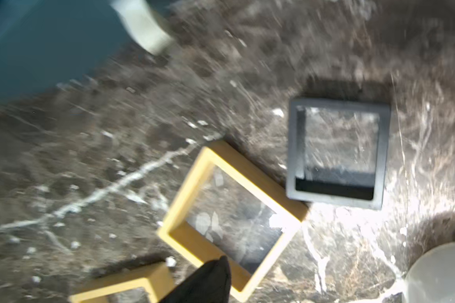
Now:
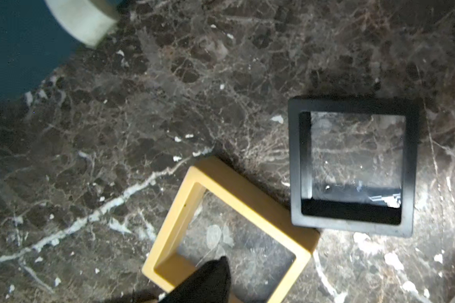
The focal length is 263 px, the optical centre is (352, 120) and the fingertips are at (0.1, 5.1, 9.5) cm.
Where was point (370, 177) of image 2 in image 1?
[351, 163]
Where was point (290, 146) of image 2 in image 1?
[288, 135]
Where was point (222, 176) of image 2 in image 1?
[230, 157]
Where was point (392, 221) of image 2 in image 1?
[366, 197]
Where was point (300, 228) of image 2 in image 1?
[293, 202]
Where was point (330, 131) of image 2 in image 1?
[320, 125]
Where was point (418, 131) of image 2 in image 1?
[391, 128]
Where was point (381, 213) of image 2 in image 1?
[358, 191]
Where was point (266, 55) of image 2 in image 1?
[271, 60]
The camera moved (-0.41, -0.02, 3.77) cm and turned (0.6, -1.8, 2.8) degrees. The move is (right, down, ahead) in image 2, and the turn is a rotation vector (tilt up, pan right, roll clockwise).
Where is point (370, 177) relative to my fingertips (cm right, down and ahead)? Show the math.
Match in image 1: (351, 163)
Lens distortion: small
With the camera's turn undone = (351, 163) rotated by (-0.6, 1.8, -2.8) degrees = (361, 166)
Disparity in y = 166 - 177 = -11 px
Pixels from centre = 166 - 120 = 46 px
Depth = (focal length * move down - pixels from centre * move ahead) / disparity = (263 * (-0.02) - 46 * 3.77) / (-11) = (-5.26 - 173.42) / (-11) = -178.68 / (-11) = 16.2 cm
Right of the camera: about 1.1 cm
Down from the camera: about 3.3 cm
Offset = (right, down, depth) - fingertips = (1.1, 3.3, 16.2) - (0.1, 5.1, 9.5) = (1.0, -1.8, 6.7) cm
Between the fingers? no
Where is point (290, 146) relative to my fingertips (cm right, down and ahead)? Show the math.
Match in image 1: (288, 135)
Lens distortion: small
With the camera's turn undone = (288, 135) rotated by (-0.6, 1.8, -2.8) degrees = (298, 141)
Disparity in x = 298 - 290 = 8 px, too small to triangulate
Depth: about 15.0 cm
Right of the camera = (x - centre x) * depth / focal length = (290 - 352) * 15.0 / 263 = -3.5 cm
Down from the camera = (y - centre y) * depth / focal length = (146 - 120) * 15.0 / 263 = 1.5 cm
Offset = (right, down, depth) - fingertips = (-3.5, 1.5, 15.0) - (0.1, 5.1, 9.5) = (-3.6, -3.6, 5.5) cm
Between the fingers? no
